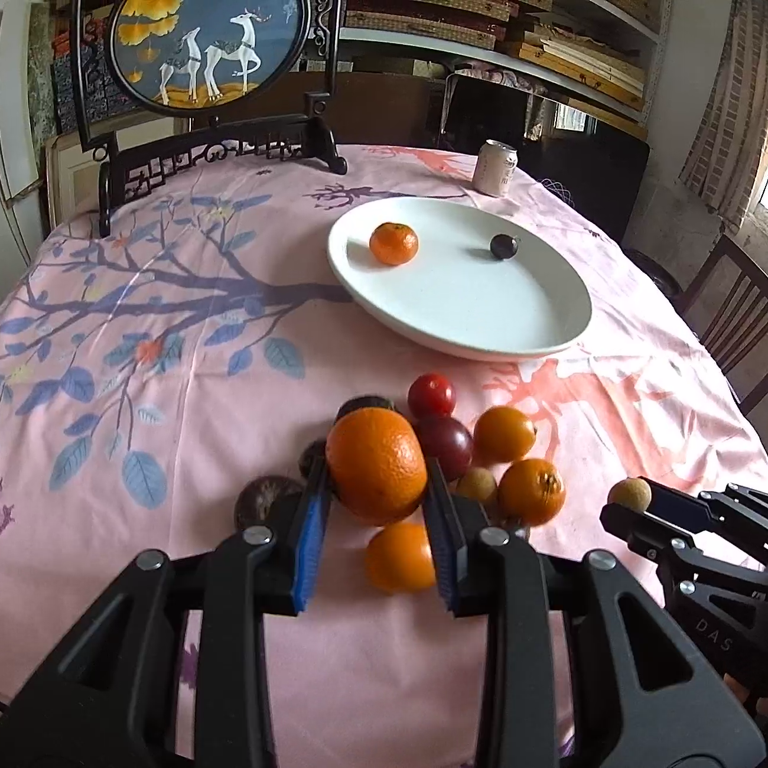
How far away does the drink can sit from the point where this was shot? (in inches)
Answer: 19.4 inches
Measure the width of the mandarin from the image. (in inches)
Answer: 1.8 inches
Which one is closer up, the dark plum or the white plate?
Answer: the white plate
